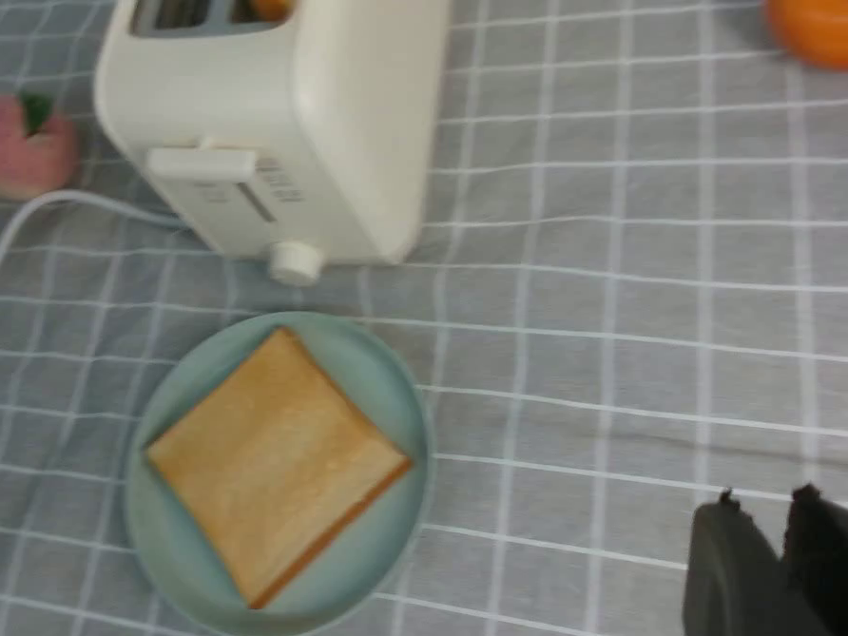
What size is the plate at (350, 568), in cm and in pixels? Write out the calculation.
Actual size ≈ 18.3 cm
Edges: (160, 593), (396, 357)
Size in pixels = √((396 − 160)² + (593 − 357)²) = 334 px
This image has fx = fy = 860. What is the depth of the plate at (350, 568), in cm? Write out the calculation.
Depth = focal length × actual size ÷ size in pixels = 860 × 18.3 ÷ 334 = 47.1 cm
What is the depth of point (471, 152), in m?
0.563
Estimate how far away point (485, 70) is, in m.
0.589
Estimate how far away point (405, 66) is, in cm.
50.0
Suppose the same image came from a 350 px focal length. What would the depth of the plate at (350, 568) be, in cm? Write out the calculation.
Depth = focal length × actual size ÷ size in pixels = 350 × 18.3 ÷ 334 = 19.2 cm
